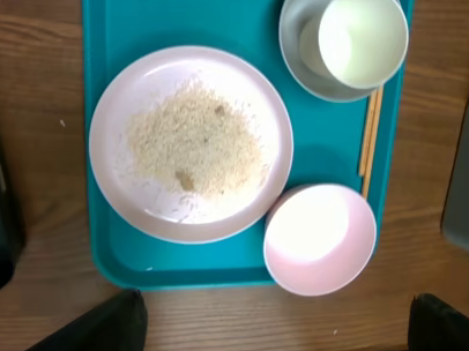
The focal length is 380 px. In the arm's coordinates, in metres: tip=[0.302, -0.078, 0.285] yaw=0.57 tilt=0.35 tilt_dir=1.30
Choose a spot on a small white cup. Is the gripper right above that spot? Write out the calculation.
Small white cup: at (354, 39)
Going straight down, the gripper lands at: (202, 146)
Offset right in the picture ≈ 0.123 m
Offset up in the picture ≈ 0.095 m
Picture right, in the arm's axes = (cos(yaw), sin(yaw)) = (cos(0.57), sin(0.57)) = (0.842, 0.540)
Picture up, in the arm's axes = (-sin(yaw), cos(yaw)) = (-0.540, 0.842)
Move = offset right × picture right + offset up × picture up = 0.123 × (0.842, 0.540) + 0.095 × (-0.540, 0.842) = (0.052, 0.146) m
New position = tip + move = (0.302, -0.078) + (0.052, 0.146) = (0.354, 0.068) m
Length of the move = √(0.052² + 0.146²) = 0.155 m
Lined up (within 0.02 m)? 0.155 ≥ 0.02, so no
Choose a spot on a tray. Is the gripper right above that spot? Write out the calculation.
Tray: at (158, 7)
Going straight down, the gripper lands at: (202, 146)
Offset right in the picture ≈ -0.034 m
Offset up in the picture ≈ 0.124 m
Picture right, in the arm's axes = (cos(yaw), sin(yaw)) = (cos(0.57), sin(0.57)) = (0.842, 0.540)
Picture up, in the arm's axes = (-sin(yaw), cos(yaw)) = (-0.540, 0.842)
Move = offset right × picture right + offset up × picture up = -0.034 × (0.842, 0.540) + 0.124 × (-0.540, 0.842) = (-0.096, 0.086) m
New position = tip + move = (0.302, -0.078) + (-0.096, 0.086) = (0.206, 0.008) m
Length of the move = √((-0.096)² + 0.086²) = 0.129 m
Lined up (within 0.02 m)? 0.129 ≥ 0.02, so no
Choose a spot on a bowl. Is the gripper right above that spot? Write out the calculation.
Bowl: at (320, 230)
Going straight down, the gripper lands at: (202, 146)
Offset right in the picture ≈ 0.128 m
Offset up in the picture ≈ -0.101 m
Picture right, in the arm's axes = (cos(yaw), sin(yaw)) = (cos(0.57), sin(0.57)) = (0.842, 0.540)
Picture up, in the arm's axes = (-sin(yaw), cos(yaw)) = (-0.540, 0.842)
Move = offset right × picture right + offset up × picture up = 0.128 × (0.842, 0.540) + (-0.101) × (-0.540, 0.842) = (0.162, -0.016) m
New position = tip + move = (0.302, -0.078) + (0.162, -0.016) = (0.464, -0.094) m
Length of the move = √(0.162² + (-0.016)²) = 0.163 m
Lined up (within 0.02 m)? 0.163 ≥ 0.02, so no
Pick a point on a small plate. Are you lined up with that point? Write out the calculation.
Small plate: at (181, 218)
Going straight down, the gripper lands at: (202, 146)
Offset right in the picture ≈ -0.022 m
Offset up in the picture ≈ -0.076 m
Picture right, in the arm's axes = (cos(yaw), sin(yaw)) = (cos(0.57), sin(0.57)) = (0.842, 0.540)
Picture up, in the arm's axes = (-sin(yaw), cos(yaw)) = (-0.540, 0.842)
Move = offset right × picture right + offset up × picture up = -0.022 × (0.842, 0.540) + (-0.076) × (-0.540, 0.842) = (0.023, -0.076) m
New position = tip + move = (0.302, -0.078) + (0.023, -0.076) = (0.325, -0.154) m
Length of the move = √(0.023² + (-0.076)²) = 0.079 m
Lined up (within 0.02 m)? 0.079 ≥ 0.02, so no
